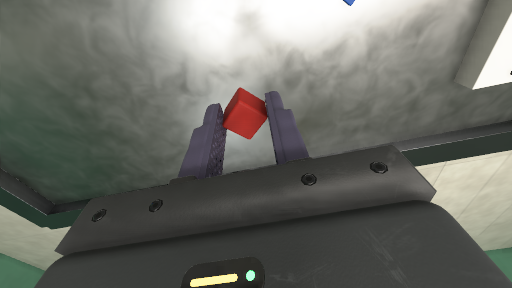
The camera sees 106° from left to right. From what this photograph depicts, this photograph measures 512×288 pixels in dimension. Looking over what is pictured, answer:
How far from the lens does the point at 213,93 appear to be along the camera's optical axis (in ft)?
1.463

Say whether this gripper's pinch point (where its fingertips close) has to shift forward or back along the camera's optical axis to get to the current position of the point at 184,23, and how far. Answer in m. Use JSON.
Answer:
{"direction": "forward", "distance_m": 0.209}

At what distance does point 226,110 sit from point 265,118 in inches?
1.22

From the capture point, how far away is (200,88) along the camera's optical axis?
437 mm

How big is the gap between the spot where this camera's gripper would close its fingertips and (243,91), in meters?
0.015

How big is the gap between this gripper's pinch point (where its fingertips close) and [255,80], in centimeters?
30.4

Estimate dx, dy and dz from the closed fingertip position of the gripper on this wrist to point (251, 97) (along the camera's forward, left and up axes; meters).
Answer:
(-0.010, -0.005, 0.007)

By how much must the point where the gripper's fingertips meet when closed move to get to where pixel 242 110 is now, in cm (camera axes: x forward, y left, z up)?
(-2.2, 0.0, -0.5)

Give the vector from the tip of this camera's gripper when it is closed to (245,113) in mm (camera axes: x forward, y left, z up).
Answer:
(-20, -1, -6)

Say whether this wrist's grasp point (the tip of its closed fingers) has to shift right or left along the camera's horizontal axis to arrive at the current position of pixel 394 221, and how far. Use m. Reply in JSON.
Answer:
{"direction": "right", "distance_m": 0.040}

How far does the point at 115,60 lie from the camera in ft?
1.287

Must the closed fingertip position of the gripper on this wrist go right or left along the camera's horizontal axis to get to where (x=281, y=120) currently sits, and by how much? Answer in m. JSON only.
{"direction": "right", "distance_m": 0.023}

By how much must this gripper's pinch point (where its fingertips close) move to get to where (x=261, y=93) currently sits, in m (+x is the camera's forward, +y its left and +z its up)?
(0.302, -0.021, 0.090)

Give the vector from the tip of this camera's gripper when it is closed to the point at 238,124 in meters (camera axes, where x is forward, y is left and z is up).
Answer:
(-0.015, 0.004, -0.013)

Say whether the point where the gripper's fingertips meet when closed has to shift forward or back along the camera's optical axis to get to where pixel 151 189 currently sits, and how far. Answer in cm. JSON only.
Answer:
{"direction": "back", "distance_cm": 7.9}

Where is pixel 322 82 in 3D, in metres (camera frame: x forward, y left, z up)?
(0.442, -0.150, 0.139)

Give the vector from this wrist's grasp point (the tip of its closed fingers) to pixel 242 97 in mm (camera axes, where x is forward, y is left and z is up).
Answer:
(-20, 1, 4)

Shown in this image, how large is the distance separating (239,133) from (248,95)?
28 mm

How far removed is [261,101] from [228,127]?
3.2 cm

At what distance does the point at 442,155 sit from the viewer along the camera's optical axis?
553mm
